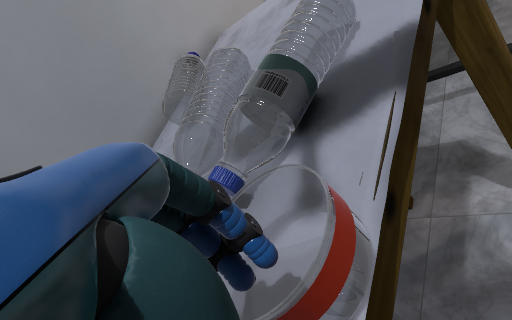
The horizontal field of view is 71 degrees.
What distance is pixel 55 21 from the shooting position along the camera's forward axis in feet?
1.968

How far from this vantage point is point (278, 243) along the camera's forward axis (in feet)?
0.882

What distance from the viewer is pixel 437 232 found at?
39.74 inches

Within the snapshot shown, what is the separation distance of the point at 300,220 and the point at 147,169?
0.171m

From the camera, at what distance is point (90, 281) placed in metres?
0.070

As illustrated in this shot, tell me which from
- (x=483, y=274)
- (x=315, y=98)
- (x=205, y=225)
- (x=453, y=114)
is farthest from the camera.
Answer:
(x=453, y=114)

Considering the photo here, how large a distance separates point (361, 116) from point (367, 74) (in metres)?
0.051

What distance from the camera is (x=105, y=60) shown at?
0.646 meters

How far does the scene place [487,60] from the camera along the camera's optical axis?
0.624m

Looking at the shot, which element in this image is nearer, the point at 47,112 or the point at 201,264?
the point at 201,264

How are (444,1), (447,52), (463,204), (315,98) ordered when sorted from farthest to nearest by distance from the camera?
(447,52) > (463,204) > (444,1) > (315,98)

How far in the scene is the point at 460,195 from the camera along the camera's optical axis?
1.026 meters

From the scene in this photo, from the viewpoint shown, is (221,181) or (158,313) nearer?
(158,313)

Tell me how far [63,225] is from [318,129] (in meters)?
0.271

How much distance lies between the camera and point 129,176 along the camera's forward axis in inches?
4.09

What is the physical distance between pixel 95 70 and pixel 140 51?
102mm

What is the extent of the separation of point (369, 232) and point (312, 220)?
0.047 m

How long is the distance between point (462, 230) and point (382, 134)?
2.847ft

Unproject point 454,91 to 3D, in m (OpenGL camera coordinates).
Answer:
(0.703, 0.243, -1.270)

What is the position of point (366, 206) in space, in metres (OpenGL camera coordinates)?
(0.071, -0.030, -0.231)

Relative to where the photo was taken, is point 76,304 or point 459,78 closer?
point 76,304

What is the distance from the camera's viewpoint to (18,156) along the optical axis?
20.94 inches

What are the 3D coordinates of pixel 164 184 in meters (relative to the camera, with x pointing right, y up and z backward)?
(-0.030, -0.008, -0.119)
